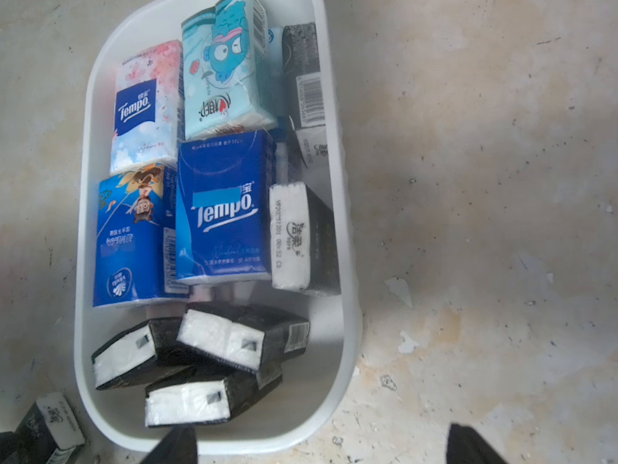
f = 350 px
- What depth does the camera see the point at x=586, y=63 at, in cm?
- Roughly 20 cm
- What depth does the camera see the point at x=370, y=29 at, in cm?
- Roughly 25 cm
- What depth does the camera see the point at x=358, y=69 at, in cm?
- Roughly 24 cm
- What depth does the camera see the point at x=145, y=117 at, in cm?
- Roughly 21 cm
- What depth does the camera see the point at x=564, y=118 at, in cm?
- Roughly 20 cm
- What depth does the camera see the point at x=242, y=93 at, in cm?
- Roughly 19 cm
